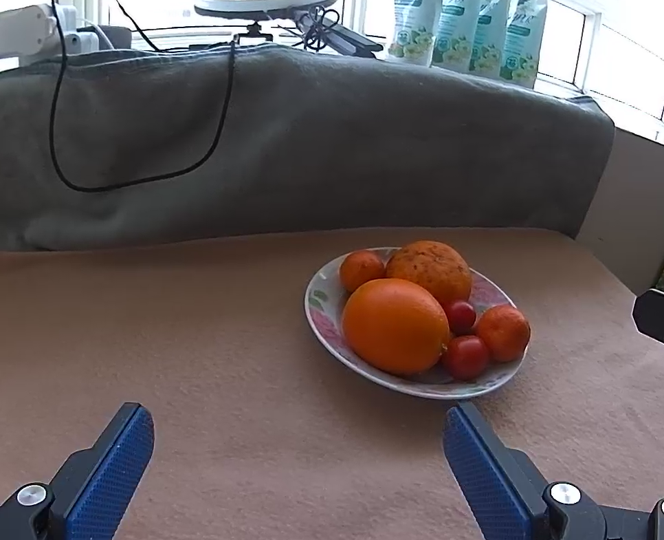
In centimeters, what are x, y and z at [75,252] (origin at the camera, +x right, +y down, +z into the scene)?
(-25.5, -2.0, 36.7)

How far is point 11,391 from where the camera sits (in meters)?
0.231

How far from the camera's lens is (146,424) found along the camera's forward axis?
10.3cm

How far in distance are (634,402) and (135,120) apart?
0.495 metres

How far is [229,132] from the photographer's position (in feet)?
1.153

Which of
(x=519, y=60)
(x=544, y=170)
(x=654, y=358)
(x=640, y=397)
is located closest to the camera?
(x=640, y=397)

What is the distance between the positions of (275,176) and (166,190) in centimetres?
10.1

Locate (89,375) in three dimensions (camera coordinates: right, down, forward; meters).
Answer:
(-0.173, 0.074, 0.261)

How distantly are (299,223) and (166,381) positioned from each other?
0.678 ft

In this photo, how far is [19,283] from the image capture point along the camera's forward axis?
32.6cm

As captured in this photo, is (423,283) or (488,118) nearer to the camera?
(423,283)

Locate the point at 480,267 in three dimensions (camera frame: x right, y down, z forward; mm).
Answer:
(159, -4, 435)

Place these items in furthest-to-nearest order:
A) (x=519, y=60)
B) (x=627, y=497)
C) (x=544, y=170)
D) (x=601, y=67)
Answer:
(x=601, y=67) → (x=519, y=60) → (x=544, y=170) → (x=627, y=497)

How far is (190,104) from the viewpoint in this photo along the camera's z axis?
1.083 ft

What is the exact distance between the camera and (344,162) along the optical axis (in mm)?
389

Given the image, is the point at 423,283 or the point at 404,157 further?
the point at 404,157

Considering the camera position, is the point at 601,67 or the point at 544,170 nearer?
the point at 544,170

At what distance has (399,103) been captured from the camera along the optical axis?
378 mm

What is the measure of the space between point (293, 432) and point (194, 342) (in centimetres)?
10.7

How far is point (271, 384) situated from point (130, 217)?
20.9 centimetres

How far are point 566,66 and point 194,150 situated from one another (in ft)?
4.835

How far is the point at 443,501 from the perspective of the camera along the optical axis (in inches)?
8.39

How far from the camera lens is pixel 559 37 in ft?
3.844
